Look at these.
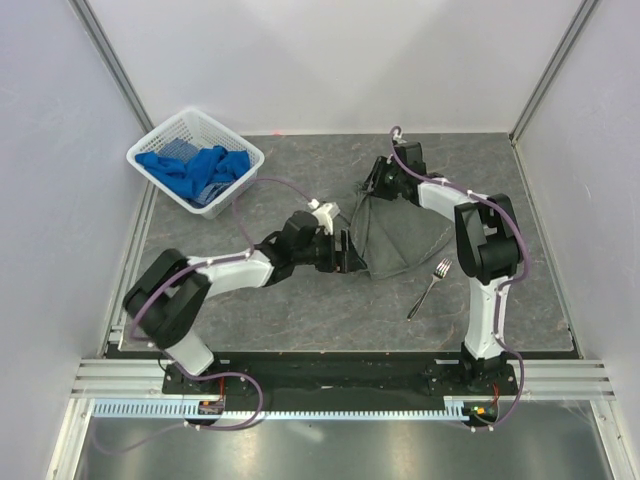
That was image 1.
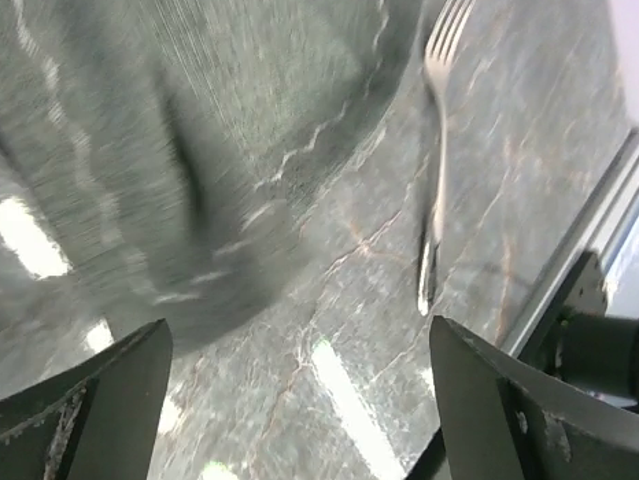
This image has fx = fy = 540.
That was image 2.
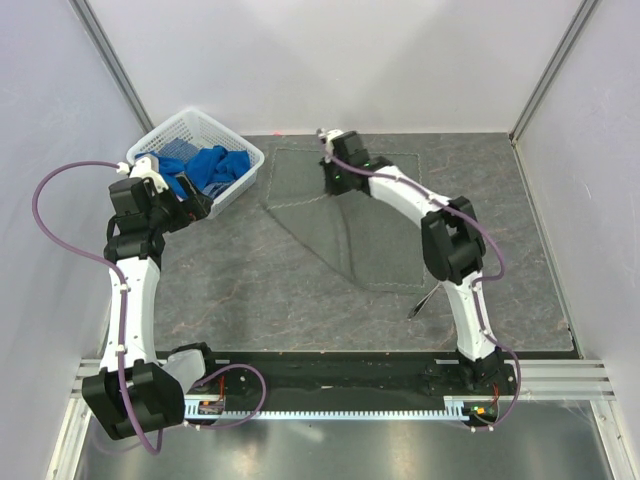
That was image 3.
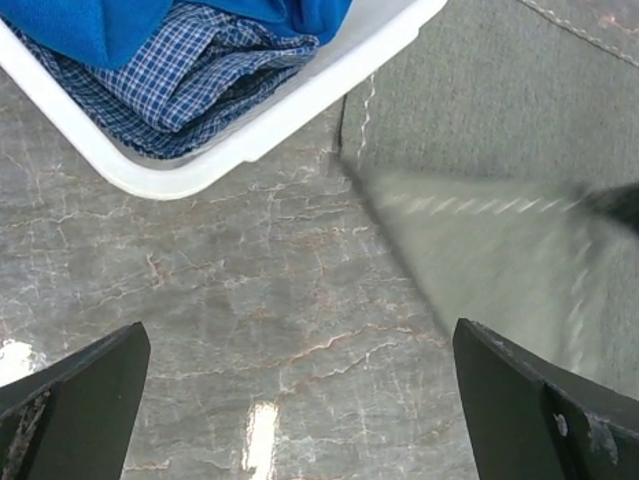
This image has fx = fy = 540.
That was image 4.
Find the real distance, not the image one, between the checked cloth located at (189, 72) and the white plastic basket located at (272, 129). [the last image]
6.9cm

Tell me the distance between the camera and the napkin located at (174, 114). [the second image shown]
20.7cm

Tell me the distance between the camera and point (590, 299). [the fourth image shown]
50.4cm

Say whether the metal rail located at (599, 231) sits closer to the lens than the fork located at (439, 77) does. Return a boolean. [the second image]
false

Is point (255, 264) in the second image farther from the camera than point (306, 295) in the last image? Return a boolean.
false

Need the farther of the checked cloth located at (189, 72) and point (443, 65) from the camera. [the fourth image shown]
point (443, 65)

